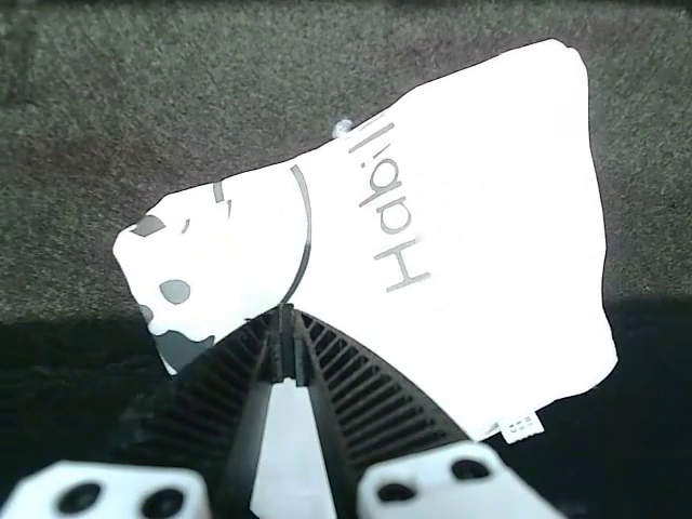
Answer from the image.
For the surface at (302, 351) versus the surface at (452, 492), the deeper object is the surface at (302, 351).
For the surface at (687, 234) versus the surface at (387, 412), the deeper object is the surface at (687, 234).
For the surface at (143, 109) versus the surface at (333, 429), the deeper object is the surface at (143, 109).
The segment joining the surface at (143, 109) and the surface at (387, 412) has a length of 0.148 m.
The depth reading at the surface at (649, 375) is 0.201 m.
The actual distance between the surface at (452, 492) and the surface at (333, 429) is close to 0.025 m.
